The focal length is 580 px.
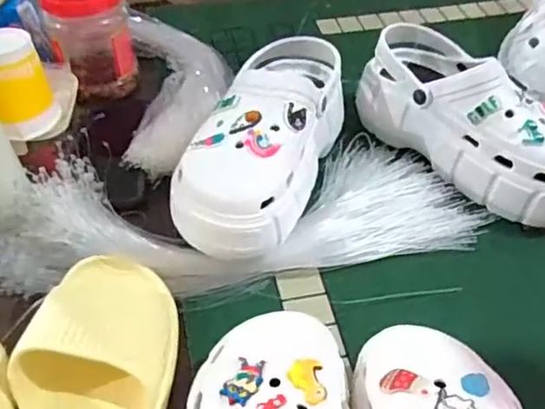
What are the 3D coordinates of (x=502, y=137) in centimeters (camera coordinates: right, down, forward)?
(20.6, -6.0, 52.4)

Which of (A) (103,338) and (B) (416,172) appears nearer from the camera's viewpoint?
(A) (103,338)

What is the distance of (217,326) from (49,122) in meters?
0.27

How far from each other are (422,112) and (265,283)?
0.24 metres

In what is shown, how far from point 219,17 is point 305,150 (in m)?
0.34

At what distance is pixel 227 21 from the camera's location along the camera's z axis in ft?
2.56

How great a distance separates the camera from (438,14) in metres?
0.82

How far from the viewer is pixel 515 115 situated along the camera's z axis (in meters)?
0.53

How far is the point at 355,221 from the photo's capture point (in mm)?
545

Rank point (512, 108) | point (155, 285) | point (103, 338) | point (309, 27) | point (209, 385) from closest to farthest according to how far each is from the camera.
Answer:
point (209, 385), point (103, 338), point (155, 285), point (512, 108), point (309, 27)

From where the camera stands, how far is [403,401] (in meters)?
0.34

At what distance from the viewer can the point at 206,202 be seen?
1.515 feet

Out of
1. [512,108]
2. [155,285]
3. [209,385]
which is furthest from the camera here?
[512,108]

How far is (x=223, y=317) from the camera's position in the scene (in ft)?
1.58

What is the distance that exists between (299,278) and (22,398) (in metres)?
0.23

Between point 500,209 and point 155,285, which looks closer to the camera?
point 155,285

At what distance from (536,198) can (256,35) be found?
0.43 meters

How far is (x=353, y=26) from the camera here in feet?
2.68

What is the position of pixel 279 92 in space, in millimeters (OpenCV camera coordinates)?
(6, -98, 509)

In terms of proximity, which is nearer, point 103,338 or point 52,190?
point 103,338

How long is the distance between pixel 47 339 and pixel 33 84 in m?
0.26

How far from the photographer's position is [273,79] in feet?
1.74

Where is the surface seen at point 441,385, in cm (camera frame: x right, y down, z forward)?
(10.2, 11.0, 35.3)
